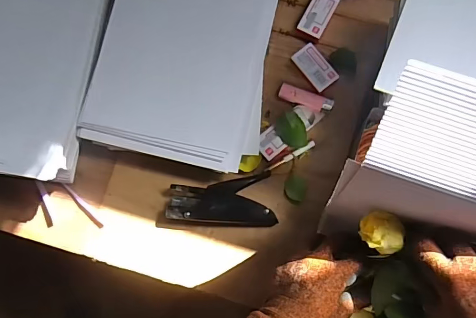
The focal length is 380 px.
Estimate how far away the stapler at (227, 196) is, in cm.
54.1
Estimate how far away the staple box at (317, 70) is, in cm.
55.5
